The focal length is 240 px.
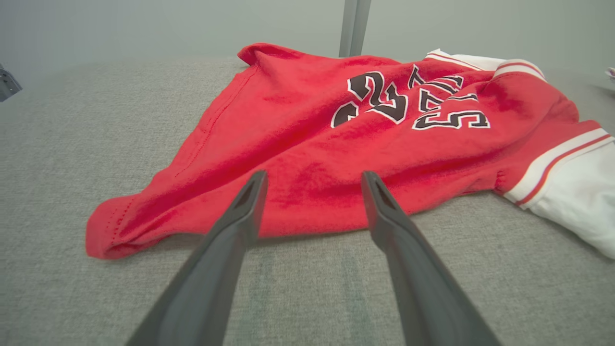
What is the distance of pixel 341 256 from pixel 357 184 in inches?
1.81

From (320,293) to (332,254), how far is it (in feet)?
0.074

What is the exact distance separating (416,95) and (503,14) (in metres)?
0.732

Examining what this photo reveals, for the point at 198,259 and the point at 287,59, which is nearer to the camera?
the point at 198,259

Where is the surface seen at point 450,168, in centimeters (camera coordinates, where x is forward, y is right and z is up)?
(17.2, 10.5, -0.2)

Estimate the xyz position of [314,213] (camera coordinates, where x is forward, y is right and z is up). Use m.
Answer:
(0.149, 0.004, -0.030)

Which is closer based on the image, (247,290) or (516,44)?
(247,290)

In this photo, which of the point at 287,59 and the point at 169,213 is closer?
the point at 169,213

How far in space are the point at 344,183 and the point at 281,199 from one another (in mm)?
42

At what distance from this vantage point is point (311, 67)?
0.281 metres

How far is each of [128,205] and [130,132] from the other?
10.1 cm

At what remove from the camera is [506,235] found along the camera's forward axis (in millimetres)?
150

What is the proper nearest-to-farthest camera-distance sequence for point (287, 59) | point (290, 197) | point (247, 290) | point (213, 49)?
1. point (247, 290)
2. point (290, 197)
3. point (287, 59)
4. point (213, 49)

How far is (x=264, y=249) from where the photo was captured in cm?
13.8

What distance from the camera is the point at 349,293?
0.410 feet

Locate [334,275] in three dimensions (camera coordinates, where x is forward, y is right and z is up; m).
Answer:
(0.131, 0.015, -0.061)

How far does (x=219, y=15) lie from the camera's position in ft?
1.838

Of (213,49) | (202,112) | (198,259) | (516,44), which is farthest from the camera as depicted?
(516,44)

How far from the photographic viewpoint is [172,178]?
0.155 metres

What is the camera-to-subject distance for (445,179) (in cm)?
17.0

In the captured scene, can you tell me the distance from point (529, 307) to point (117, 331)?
21.7 centimetres

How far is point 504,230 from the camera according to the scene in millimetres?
152

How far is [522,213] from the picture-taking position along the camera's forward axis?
0.161m
